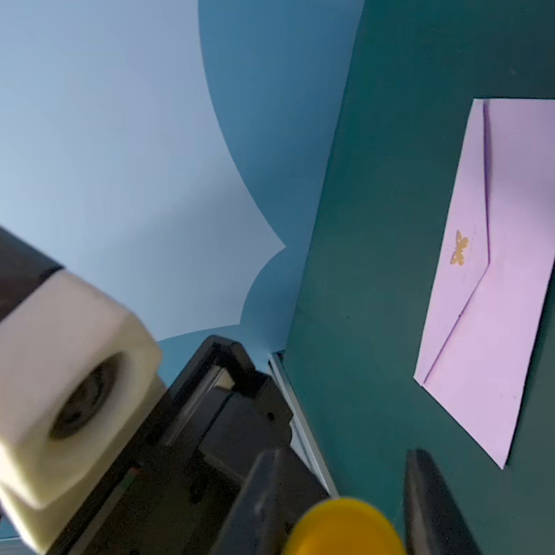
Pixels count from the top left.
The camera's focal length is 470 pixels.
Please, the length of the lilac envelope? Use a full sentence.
The real-world length of the lilac envelope comes to approximately 21.6 centimetres.
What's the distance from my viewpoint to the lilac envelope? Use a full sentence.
The z-distance from the camera to the lilac envelope is 32.0 centimetres.
